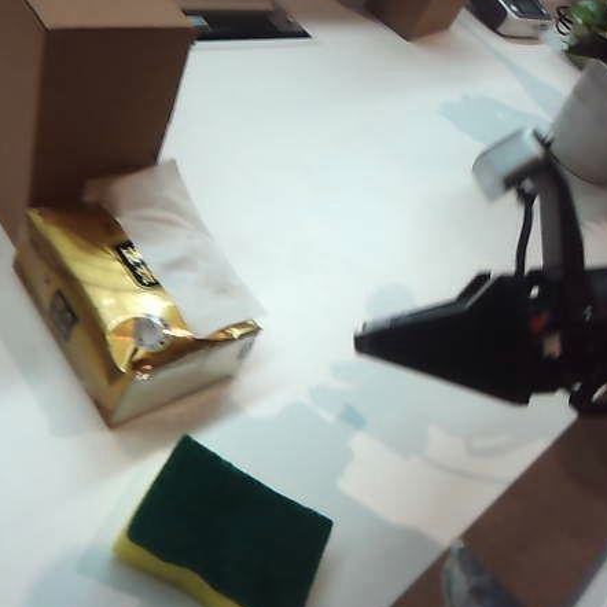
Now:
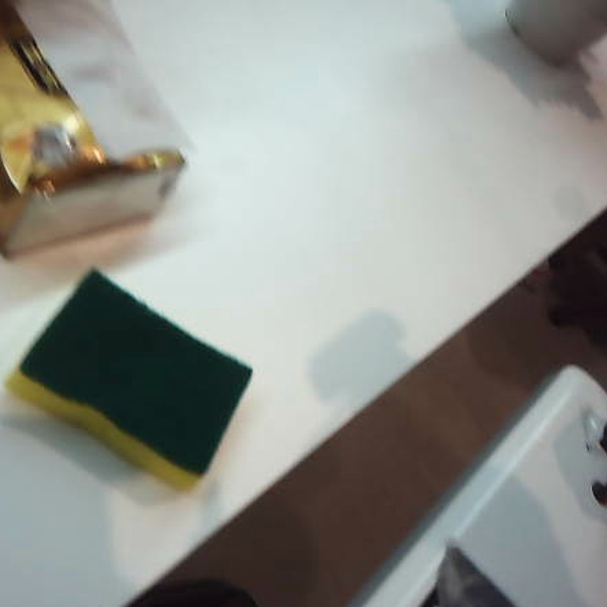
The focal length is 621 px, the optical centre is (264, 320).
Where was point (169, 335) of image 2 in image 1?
[255, 493]
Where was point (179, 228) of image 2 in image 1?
[256, 385]
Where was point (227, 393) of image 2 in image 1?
[311, 548]
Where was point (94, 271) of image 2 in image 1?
[185, 437]
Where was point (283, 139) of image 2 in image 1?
[345, 290]
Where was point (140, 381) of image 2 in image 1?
[231, 540]
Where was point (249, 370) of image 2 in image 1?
[329, 522]
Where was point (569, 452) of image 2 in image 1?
out of view
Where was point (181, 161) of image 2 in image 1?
[257, 328]
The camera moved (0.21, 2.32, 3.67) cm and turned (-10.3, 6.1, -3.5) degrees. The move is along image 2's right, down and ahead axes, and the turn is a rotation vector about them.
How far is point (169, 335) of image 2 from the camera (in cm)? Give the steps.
In image 1: (255, 493)
Lens distortion: small
Without the rotation = (255, 493) rotated by (10.3, -6.1, 3.5) degrees = (183, 375)
Shift in y = 375 − 335 = 40 px
Pixels from centre = 375 − 320 = 55 px
Depth = (focal length × move down − pixels from centre × move ahead) ÷ shift = (621 × 2.32 − 55 × 3.67) ÷ 40 = (1440.72 − 201.85) ÷ 40 = 1238.87 ÷ 40 = 31.0 cm
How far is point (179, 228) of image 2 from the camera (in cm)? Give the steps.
In image 1: (256, 385)
Lens distortion: small
Without the rotation = (256, 385) rotated by (10.3, -6.1, 3.5) degrees = (189, 270)
Shift in y = 270 − 228 = 42 px
Pixels from centre = 270 − 320 = -50 px
Depth = (focal length × move down − pixels from centre × move ahead) ÷ shift = (621 × 2.32 − (-50) × 3.67) ÷ 42 = (1440.72 − (-183.5)) ÷ 42 = 1624.22 ÷ 42 = 38.7 cm
